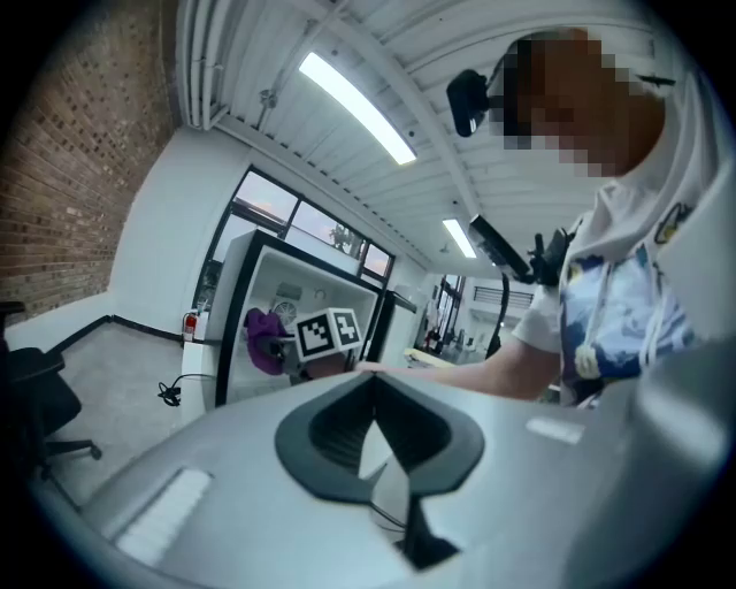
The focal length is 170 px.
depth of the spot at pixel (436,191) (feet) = 6.5
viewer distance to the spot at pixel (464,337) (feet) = 12.6
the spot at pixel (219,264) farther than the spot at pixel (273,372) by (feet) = 5.3
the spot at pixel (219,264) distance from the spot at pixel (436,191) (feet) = 10.0
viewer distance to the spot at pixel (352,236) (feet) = 10.7
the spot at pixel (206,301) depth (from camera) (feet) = 6.1
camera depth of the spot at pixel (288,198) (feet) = 7.7
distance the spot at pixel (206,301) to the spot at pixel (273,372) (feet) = 8.4
